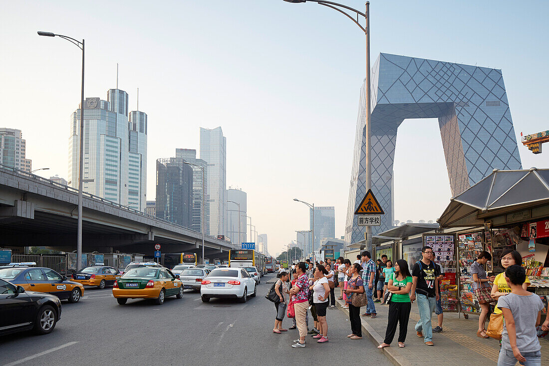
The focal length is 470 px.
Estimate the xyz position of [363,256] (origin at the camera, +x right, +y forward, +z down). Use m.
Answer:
(2.41, 12.64, 2.00)

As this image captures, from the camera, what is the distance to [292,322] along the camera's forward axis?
1241 centimetres

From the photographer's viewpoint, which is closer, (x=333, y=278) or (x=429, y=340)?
(x=429, y=340)

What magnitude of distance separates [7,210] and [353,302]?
2506cm

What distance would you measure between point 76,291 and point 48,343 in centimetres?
969

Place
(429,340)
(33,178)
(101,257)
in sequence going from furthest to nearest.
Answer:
(101,257), (33,178), (429,340)

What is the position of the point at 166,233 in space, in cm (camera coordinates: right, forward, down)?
(-1310, 5669, 611)

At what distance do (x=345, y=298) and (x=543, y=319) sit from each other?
12.9 ft

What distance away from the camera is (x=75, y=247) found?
192 feet

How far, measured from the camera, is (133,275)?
1789 cm

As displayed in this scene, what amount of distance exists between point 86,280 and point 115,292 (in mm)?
12397

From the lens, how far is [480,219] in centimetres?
1239

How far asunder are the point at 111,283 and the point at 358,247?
818 inches

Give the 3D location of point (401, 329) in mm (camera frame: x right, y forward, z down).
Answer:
(2354, 8695, 2730)

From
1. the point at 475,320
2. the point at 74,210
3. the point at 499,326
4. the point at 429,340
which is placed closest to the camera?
the point at 499,326

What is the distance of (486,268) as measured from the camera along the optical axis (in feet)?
39.0

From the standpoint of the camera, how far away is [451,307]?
12.3 m

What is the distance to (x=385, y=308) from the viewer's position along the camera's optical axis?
15.7m

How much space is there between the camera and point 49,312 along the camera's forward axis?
10.5 meters

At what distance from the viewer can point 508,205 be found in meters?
8.66

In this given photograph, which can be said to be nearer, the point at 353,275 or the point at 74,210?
the point at 353,275

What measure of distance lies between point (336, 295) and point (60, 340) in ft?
50.8

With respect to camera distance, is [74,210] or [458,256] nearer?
[458,256]
